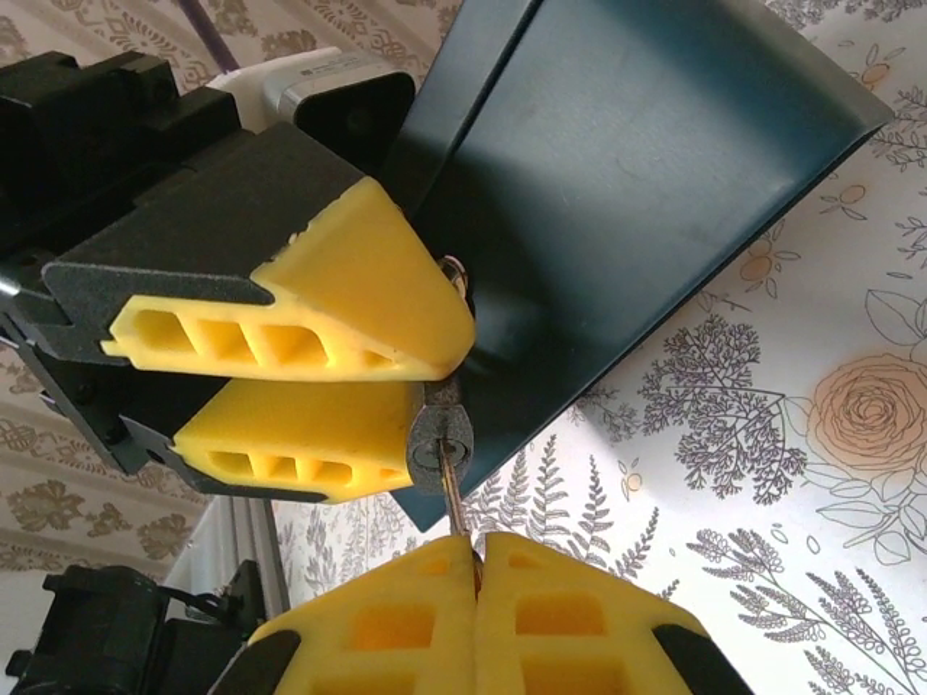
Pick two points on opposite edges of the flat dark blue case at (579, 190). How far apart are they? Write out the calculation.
Real size ≈ 7.5 cm
Edge pixels: (446, 42), (680, 303)
Size in the image = √((680 - 446)² + (303 - 42)²) = 351 px
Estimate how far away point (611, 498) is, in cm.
24.1
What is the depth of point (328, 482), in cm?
13.4
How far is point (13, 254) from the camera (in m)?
0.099
